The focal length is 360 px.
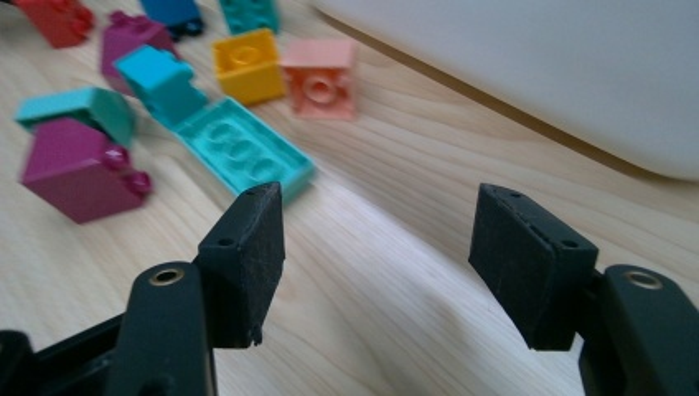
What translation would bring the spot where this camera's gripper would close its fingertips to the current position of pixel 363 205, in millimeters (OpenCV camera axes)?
(-3, -3, 35)

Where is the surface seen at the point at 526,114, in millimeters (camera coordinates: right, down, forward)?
(84, -39, 168)

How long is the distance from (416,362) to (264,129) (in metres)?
0.11

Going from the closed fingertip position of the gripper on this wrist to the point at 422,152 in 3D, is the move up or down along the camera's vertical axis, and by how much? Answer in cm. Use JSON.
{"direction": "up", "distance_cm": 2.7}

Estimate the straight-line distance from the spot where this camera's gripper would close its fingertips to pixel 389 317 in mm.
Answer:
35

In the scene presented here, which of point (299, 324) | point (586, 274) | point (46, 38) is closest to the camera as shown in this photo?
point (586, 274)

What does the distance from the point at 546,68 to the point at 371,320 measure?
0.11 m

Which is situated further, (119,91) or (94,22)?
(94,22)

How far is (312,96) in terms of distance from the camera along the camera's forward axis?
0.549ft

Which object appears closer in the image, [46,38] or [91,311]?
[91,311]

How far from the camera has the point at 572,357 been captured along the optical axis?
0.359ft

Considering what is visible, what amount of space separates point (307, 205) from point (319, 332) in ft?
0.17

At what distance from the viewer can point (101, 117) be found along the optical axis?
159 mm

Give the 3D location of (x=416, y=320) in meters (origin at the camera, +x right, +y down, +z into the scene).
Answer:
(0.023, 0.041, 0.119)

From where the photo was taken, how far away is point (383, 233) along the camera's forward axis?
0.457ft

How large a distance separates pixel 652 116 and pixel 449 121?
75mm

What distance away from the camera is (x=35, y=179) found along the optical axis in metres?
0.13

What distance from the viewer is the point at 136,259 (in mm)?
142

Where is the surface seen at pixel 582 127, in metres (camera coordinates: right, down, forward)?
(0.093, -0.028, 0.141)

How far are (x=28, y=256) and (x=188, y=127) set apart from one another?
84mm

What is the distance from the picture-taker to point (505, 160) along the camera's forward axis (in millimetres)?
154

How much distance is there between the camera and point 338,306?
0.408ft

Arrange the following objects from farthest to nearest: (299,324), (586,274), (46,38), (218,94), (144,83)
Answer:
1. (46,38)
2. (218,94)
3. (144,83)
4. (299,324)
5. (586,274)

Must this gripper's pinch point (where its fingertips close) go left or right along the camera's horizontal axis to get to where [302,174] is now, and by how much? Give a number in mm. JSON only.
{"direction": "left", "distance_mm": 28}

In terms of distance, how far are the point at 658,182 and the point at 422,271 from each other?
103mm

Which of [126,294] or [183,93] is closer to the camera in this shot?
[126,294]

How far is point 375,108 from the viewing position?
179 mm
